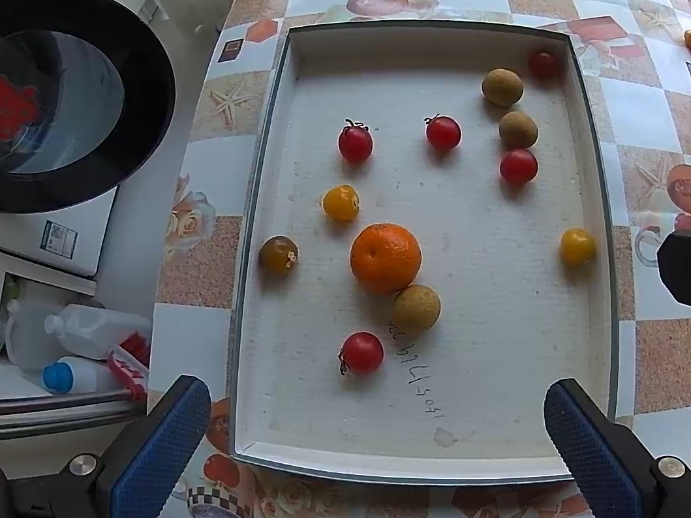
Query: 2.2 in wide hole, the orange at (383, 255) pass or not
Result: yes
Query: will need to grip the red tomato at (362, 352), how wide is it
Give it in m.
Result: ~0.024 m
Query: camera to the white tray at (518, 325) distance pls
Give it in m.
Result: ~0.226 m
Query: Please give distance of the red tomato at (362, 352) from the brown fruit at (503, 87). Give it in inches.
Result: ~7.5 in
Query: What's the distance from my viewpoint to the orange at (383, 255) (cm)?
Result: ~21.1 cm
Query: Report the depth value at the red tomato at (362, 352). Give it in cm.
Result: ~21.3 cm
